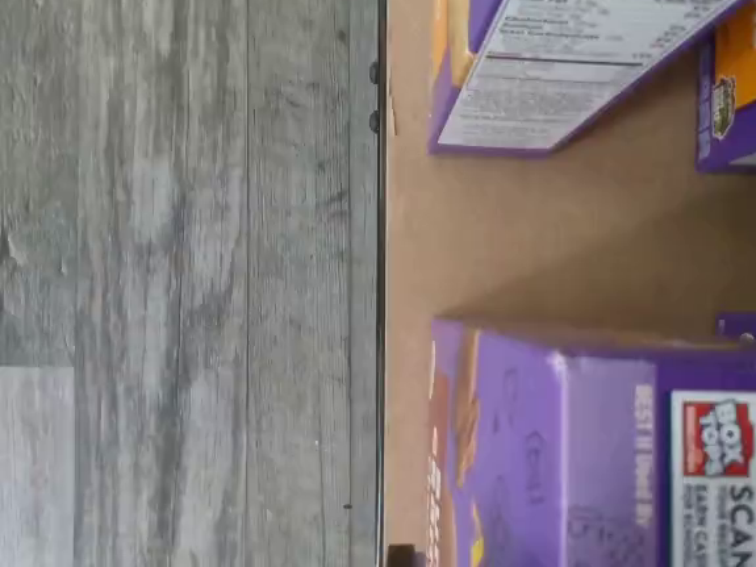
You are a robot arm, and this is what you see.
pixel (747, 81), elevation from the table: 4.5 cm
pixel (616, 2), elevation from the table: 16.4 cm
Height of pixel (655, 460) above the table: 20.2 cm
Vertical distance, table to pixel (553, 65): 12.4 cm
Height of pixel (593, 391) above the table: 20.1 cm
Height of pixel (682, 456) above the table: 20.2 cm
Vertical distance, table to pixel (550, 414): 19.6 cm
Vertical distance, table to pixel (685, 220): 0.0 cm
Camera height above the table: 30.6 cm
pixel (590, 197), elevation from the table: 0.0 cm
